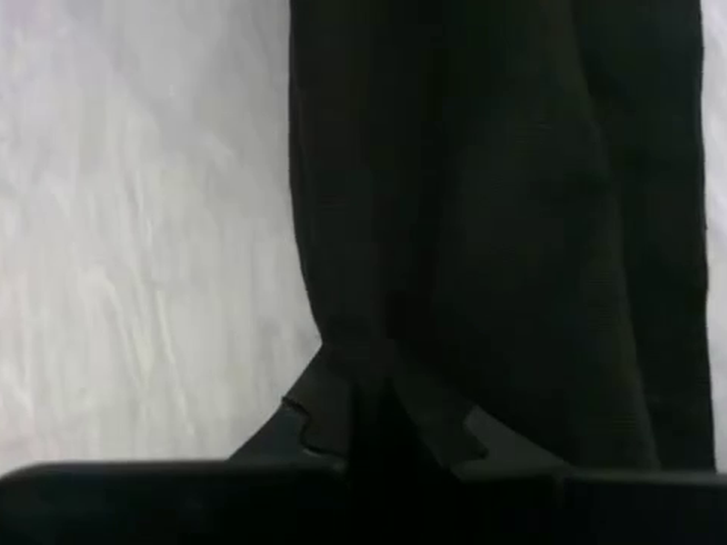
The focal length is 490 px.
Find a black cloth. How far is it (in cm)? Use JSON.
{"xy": [497, 164], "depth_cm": 12.3}
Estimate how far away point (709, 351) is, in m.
0.109
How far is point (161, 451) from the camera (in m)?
0.120
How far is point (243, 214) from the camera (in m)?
0.130
